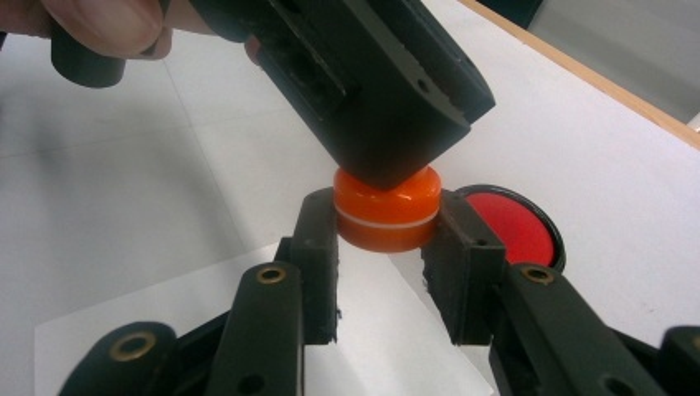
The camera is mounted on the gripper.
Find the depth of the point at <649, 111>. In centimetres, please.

Approx. 40 centimetres

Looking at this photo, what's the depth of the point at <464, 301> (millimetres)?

Approx. 74 millimetres

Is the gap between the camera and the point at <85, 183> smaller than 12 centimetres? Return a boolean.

False

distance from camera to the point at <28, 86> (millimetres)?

Approx. 220 millimetres

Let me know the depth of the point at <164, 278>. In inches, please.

Approx. 6 inches

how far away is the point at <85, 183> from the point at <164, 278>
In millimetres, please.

Approx. 72 millimetres

